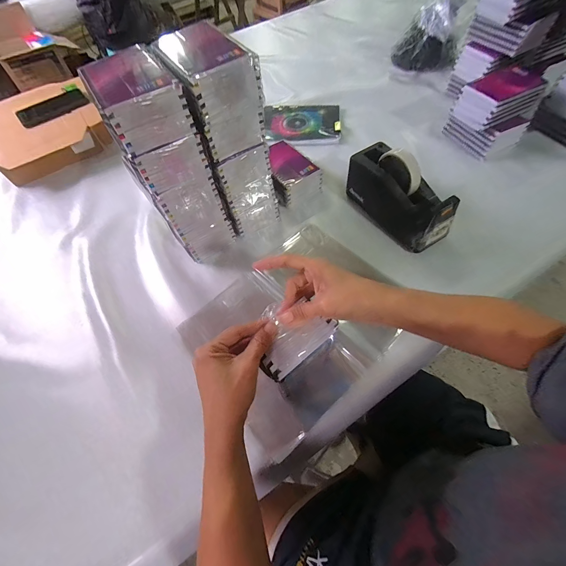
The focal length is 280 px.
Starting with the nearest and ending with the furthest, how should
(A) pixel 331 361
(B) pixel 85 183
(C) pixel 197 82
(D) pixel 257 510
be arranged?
1. (D) pixel 257 510
2. (C) pixel 197 82
3. (A) pixel 331 361
4. (B) pixel 85 183

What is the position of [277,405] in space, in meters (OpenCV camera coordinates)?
(-0.008, 0.174, 0.399)

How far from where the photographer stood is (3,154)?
645mm

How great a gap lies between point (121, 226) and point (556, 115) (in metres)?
0.94

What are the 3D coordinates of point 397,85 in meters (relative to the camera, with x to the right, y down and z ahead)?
(0.321, -0.557, 0.791)

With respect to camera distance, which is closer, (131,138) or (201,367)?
(201,367)

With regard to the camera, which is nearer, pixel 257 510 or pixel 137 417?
pixel 257 510

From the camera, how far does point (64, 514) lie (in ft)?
1.16

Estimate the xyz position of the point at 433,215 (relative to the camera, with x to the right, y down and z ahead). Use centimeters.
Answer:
(23.7, -10.6, 44.2)

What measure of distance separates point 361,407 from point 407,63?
0.90 metres

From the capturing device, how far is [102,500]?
0.36 m

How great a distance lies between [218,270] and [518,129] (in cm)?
66.6

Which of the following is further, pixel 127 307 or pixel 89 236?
pixel 89 236

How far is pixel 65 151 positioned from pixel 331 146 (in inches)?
25.13

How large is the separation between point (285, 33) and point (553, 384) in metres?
1.26

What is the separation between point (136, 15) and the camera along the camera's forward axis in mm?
1436

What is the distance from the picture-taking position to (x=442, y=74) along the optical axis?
2.478ft

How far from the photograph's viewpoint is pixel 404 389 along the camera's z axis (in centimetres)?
57.5

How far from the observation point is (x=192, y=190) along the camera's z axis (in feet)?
1.38

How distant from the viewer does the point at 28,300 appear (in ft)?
1.70

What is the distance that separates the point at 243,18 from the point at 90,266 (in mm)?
2449

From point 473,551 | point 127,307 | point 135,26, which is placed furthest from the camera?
point 135,26

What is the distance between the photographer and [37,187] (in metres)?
0.67
